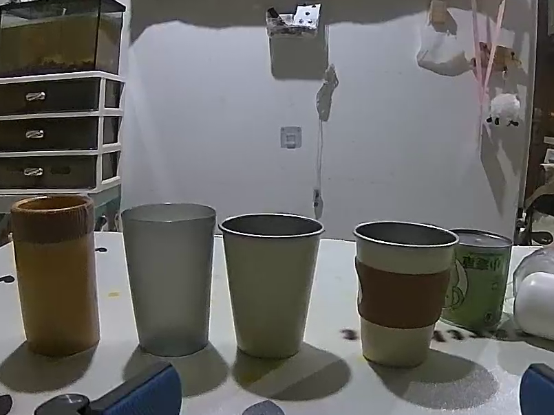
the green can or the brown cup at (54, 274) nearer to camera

the brown cup

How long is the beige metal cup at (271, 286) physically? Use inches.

about 4.7 inches

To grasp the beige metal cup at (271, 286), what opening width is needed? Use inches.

about 2.5 inches

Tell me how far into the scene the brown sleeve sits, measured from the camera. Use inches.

about 14.6 inches

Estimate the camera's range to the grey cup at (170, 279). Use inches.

about 14.5 inches

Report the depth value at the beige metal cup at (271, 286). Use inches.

about 14.7 inches

